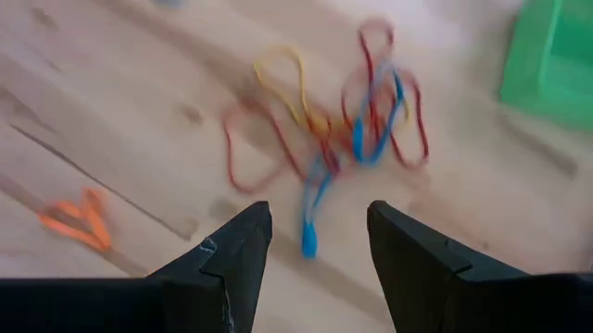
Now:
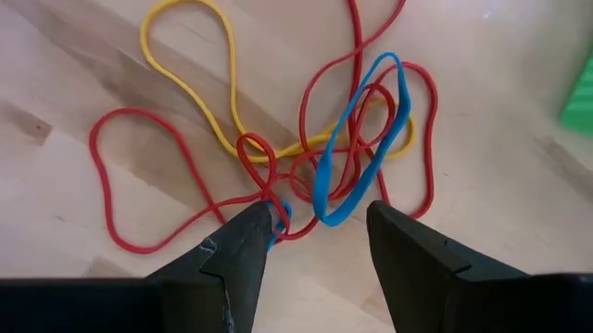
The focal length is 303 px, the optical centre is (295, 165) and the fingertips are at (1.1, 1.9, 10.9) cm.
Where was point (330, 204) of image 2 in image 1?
[365, 154]
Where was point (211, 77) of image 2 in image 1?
[291, 86]
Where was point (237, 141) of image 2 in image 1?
[306, 119]
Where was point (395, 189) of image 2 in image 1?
[403, 146]
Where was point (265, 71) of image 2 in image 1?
[320, 80]
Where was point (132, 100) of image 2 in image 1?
[247, 101]
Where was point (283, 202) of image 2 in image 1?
[334, 154]
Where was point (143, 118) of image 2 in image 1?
[253, 110]
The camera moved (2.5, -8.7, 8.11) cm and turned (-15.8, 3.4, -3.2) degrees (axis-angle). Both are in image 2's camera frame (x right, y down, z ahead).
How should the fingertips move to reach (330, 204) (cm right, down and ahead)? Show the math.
In image 1: (365, 154)
Lens distortion: small
With the camera's turn undone = (365, 154) rotated by (15.8, -3.4, 3.2) degrees = (352, 72)
Disparity in y = 72 - 204 = -132 px
Pixels from centre = 72 - 165 = -93 px
Depth = (focal length × move down - pixels from centre × move ahead) / disparity = (303 × (-8.7) - (-93) × 8.11) / (-132) = (-2636.1 - (-754.23)) / (-132) = -1881.87 / (-132) = 14.3 cm
Right of the camera = (x - centre x) × depth / focal length = (330 - 295) × 14.3 / 303 = 1.7 cm
Down from the camera = (y - centre y) × depth / focal length = (204 - 165) × 14.3 / 303 = 1.8 cm
Offset = (right, down, depth) - fingertips = (1.7, 1.8, 14.3) - (1.1, 1.9, 10.9) = (0.6, -0.1, 3.4) cm
Is that point where the fingertips would close? no
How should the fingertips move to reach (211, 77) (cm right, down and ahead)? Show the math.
In image 1: (291, 86)
Lens distortion: small
With the camera's turn undone = (291, 86) rotated by (15.8, -3.4, 3.2) degrees = (279, -14)
Disparity in y = -14 - 77 = -91 px
Pixels from centre = -14 - 165 = -179 px
Depth = (focal length × move down - pixels from centre × move ahead) / disparity = (303 × (-8.7) - (-179) × 8.11) / (-91) = (-2636.1 - (-1451.69)) / (-91) = -1184.41 / (-91) = 13.0 cm
Right of the camera = (x - centre x) × depth / focal length = (211 - 295) × 13.0 / 303 = -3.6 cm
Down from the camera = (y - centre y) × depth / focal length = (77 - 165) × 13.0 / 303 = -3.8 cm
Offset = (right, down, depth) - fingertips = (-3.6, -3.8, 13.0) - (1.1, 1.9, 10.9) = (-4.7, -5.7, 2.1) cm
Is that point where the fingertips would close? no
